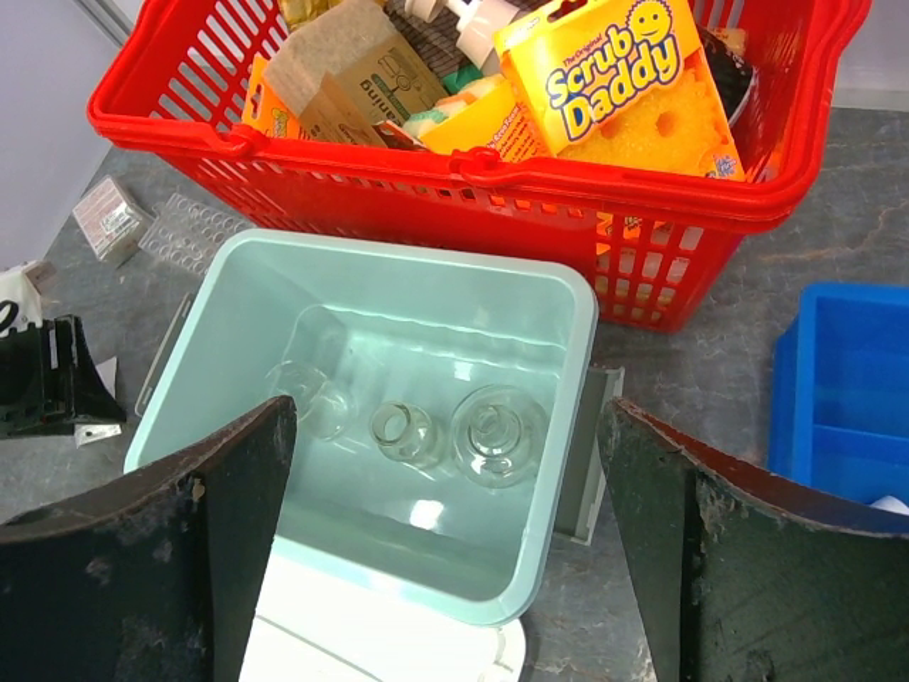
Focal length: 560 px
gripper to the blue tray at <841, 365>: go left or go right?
right
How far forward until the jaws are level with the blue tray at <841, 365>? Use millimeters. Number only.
163
